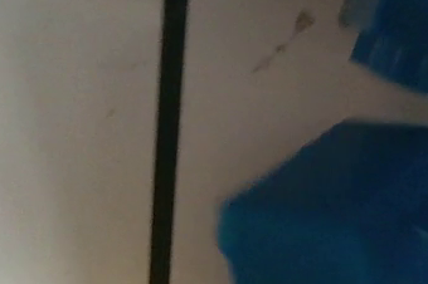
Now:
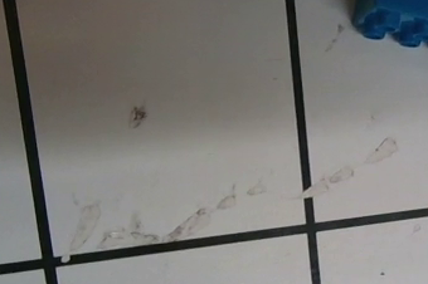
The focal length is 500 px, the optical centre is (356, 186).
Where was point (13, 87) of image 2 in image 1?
out of view
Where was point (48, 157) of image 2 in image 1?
out of view
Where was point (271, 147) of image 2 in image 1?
[85, 259]
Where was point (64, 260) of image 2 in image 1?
out of view
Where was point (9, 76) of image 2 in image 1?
out of view
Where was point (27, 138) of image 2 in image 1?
out of view
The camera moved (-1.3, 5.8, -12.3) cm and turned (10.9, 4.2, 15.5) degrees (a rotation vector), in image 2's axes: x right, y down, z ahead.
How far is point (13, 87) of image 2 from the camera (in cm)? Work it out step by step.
In image 1: out of view, so can't triangulate
Depth ≈ 17.6 cm
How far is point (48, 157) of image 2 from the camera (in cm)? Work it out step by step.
In image 1: out of view, so can't triangulate
Depth ≈ 18.1 cm
